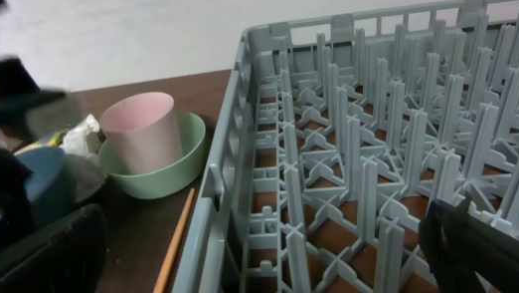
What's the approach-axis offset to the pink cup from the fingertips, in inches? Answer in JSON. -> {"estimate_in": 9.7}
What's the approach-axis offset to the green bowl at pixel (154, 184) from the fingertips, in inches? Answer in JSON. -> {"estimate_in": 7.3}
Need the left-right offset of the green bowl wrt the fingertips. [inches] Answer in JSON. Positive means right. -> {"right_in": -4.1}
